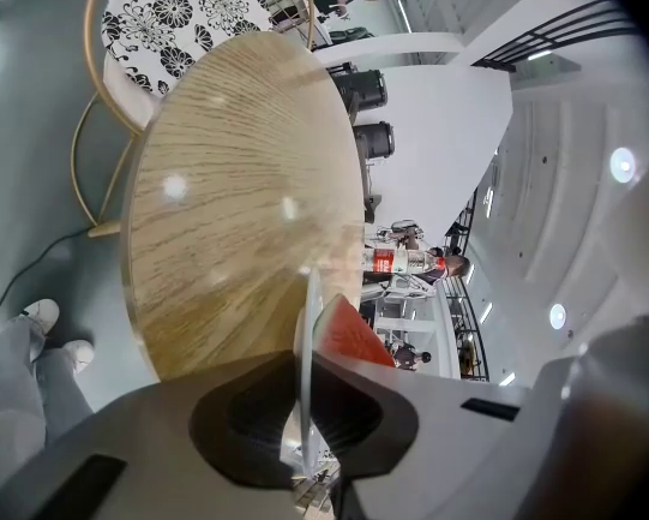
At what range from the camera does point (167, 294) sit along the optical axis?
0.043 metres

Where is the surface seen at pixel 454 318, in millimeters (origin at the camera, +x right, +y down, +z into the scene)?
(3589, 1568, 4375)

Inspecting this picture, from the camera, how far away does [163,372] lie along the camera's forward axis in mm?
42

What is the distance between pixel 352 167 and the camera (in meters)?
0.347

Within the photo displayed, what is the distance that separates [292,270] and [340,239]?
0.481 ft

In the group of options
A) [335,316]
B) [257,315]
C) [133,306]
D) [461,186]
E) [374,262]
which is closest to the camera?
[133,306]

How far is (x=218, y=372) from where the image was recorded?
67 mm

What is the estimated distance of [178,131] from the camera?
0.040m

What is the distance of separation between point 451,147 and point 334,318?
3.777 metres

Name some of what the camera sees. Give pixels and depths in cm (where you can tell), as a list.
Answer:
- slice (342,329): 13.1 cm
- plate (304,339)

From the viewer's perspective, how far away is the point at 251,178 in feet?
0.262

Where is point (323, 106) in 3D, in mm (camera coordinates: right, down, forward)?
(4, -183, 180)

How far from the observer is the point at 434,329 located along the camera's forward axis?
12.650 ft

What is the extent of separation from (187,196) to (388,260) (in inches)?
17.87

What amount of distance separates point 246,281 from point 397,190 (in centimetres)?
357.3

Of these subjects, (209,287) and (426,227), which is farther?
(426,227)

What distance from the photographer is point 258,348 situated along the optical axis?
0.297ft

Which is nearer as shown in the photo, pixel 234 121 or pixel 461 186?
pixel 234 121
